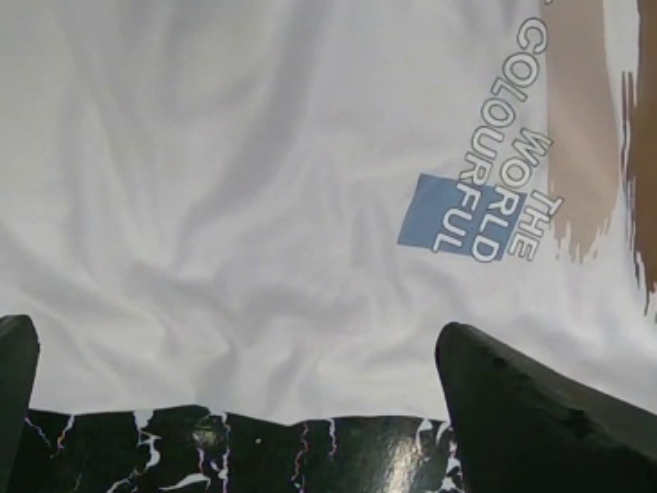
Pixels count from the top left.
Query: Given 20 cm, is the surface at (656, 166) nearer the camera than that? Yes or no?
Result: no
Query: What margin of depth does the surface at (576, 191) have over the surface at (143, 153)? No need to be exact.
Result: With the surface at (143, 153) set to zero depth, the surface at (576, 191) sits at 5 cm.
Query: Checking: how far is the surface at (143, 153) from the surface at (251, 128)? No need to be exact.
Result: The real-world distance between the surface at (143, 153) and the surface at (251, 128) is approximately 4 cm.
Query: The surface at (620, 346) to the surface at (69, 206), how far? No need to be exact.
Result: Going straight from the surface at (620, 346) to the surface at (69, 206) covers 26 cm.
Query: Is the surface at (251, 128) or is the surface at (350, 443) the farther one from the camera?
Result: Comparing the surface at (251, 128) with the surface at (350, 443), the object at greater depth is the surface at (350, 443).
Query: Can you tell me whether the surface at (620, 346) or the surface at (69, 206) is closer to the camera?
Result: Of the two, the surface at (620, 346) and the surface at (69, 206), the one nearest the camera is the surface at (69, 206).
